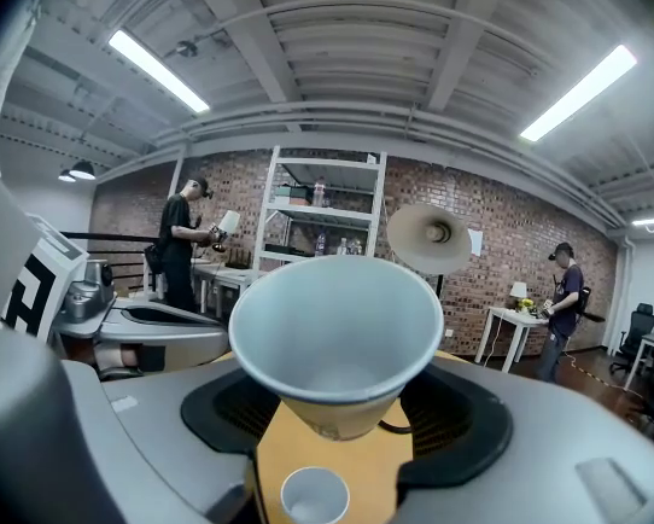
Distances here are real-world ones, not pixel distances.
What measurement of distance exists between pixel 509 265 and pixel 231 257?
11.578 ft

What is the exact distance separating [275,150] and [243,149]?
117.8 cm

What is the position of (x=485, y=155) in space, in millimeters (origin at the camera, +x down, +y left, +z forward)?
(-1202, -1731, 1419)

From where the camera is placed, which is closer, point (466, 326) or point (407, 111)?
point (407, 111)

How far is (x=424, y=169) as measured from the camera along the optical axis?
5.881ft

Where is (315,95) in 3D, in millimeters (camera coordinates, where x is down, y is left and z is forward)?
(-1986, 171, 1743)

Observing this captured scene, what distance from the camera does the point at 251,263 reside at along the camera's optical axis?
2.189 m

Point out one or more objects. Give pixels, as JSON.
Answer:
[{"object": "small white cup", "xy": [313, 498]}]

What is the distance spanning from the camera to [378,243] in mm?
1924

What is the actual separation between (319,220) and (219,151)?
196.5 centimetres

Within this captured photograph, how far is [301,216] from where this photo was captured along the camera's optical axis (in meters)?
1.812

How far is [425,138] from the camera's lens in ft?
5.778

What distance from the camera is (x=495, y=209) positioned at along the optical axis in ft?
5.361

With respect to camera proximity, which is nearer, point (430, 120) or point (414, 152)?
point (430, 120)

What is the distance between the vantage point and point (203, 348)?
118 mm

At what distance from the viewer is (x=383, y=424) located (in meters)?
0.296

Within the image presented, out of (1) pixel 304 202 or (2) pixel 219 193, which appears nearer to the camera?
(1) pixel 304 202

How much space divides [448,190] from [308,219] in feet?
5.363
